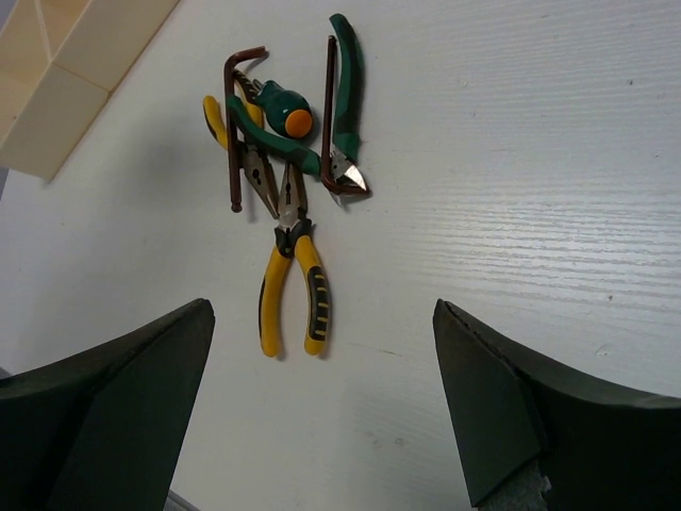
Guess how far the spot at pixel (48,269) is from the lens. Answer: 54.6 cm
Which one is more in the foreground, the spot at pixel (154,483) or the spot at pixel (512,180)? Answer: The spot at pixel (154,483)
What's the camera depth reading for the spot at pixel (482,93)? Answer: 26.0 cm
